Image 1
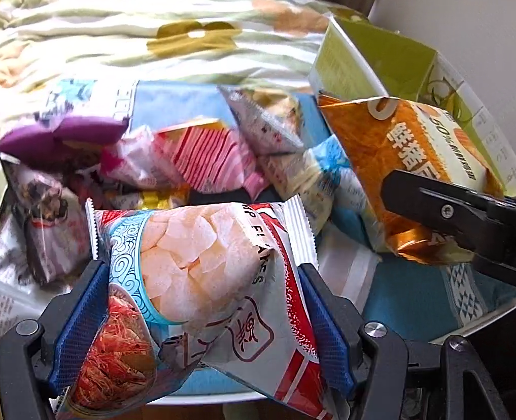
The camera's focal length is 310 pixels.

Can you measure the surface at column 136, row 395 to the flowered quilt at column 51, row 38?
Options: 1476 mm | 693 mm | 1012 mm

1012 mm

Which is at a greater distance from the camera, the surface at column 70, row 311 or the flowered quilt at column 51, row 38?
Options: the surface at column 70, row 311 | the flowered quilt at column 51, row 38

the flowered quilt at column 51, row 38

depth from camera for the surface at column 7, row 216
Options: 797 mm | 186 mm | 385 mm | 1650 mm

186 mm

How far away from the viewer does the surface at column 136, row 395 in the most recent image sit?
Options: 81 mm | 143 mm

81 mm

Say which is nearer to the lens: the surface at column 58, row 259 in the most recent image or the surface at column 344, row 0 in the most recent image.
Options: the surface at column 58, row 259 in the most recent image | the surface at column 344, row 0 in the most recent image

the surface at column 58, row 259 in the most recent image

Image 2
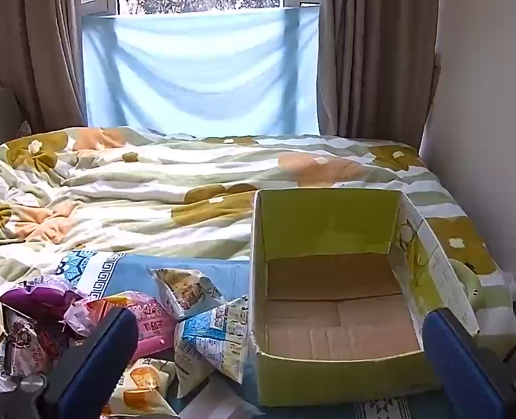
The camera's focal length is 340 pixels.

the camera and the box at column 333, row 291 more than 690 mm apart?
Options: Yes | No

No

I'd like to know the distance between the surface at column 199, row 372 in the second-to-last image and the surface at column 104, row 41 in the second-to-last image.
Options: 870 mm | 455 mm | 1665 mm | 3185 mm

870 mm

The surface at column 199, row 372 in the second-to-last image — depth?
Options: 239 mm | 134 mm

239 mm

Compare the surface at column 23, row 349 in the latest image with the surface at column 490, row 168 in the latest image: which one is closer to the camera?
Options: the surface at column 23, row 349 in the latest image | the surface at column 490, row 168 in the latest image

the surface at column 23, row 349 in the latest image

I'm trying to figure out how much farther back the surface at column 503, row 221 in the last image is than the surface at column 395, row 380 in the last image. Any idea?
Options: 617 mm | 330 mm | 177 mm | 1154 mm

617 mm

